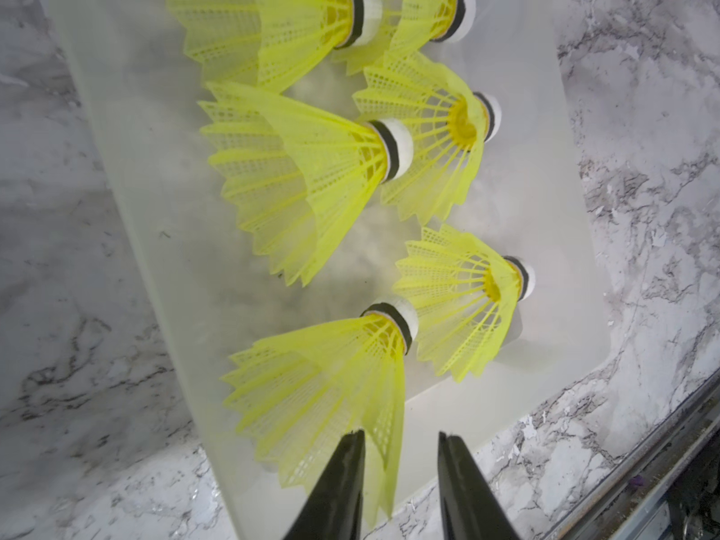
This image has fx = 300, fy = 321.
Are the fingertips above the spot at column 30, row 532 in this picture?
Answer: Yes.
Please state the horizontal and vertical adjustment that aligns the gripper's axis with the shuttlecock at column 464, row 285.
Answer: Right by 3.2 cm, then up by 1.8 cm.
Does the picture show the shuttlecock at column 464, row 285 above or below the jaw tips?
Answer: Above.
